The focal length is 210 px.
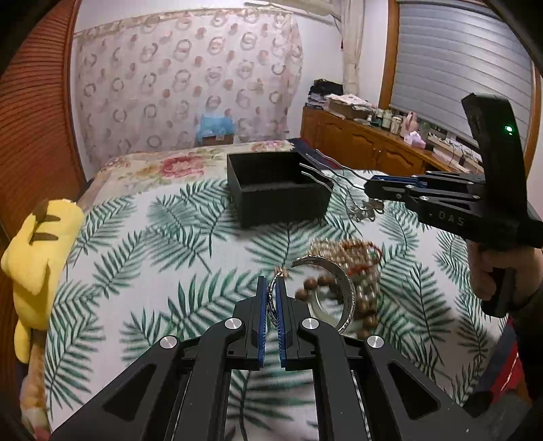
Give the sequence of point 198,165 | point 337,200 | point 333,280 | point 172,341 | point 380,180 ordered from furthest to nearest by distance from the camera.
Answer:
point 198,165 → point 337,200 → point 333,280 → point 380,180 → point 172,341

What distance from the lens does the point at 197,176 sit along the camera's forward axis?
985 millimetres

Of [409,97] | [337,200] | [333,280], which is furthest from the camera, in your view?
[409,97]

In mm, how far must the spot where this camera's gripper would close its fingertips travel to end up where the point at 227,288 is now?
85

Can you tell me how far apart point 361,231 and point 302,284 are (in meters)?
0.137

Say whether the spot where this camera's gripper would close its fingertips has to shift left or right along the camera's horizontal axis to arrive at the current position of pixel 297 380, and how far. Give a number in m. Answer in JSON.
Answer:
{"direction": "right", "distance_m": 0.021}

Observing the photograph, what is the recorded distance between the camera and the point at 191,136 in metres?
1.831

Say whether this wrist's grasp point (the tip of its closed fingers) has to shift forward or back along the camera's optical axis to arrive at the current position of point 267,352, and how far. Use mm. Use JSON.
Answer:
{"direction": "forward", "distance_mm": 23}

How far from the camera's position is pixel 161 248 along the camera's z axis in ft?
0.757

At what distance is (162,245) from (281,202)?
0.524 ft

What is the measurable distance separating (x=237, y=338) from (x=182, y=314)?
0.403ft

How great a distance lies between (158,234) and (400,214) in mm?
399

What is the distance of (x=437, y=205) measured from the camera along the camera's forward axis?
10.4 centimetres

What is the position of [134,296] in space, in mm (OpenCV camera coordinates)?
(-142, 68, 175)

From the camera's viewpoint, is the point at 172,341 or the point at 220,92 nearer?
the point at 172,341

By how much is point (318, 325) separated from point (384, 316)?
152mm

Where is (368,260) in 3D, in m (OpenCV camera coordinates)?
(0.110, 0.033, 0.216)

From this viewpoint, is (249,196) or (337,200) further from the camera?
(337,200)

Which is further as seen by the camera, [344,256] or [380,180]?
[344,256]

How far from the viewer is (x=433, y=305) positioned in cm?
18.9

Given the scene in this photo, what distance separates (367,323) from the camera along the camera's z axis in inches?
6.66

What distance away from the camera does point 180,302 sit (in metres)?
0.181

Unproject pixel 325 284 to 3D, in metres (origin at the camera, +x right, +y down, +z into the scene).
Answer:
(0.053, 0.053, 0.197)

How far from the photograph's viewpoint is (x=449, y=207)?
0.315 ft

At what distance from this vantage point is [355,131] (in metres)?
1.499

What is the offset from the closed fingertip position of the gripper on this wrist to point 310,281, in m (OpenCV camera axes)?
(0.038, 0.014, 0.063)

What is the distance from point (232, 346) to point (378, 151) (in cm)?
163.7
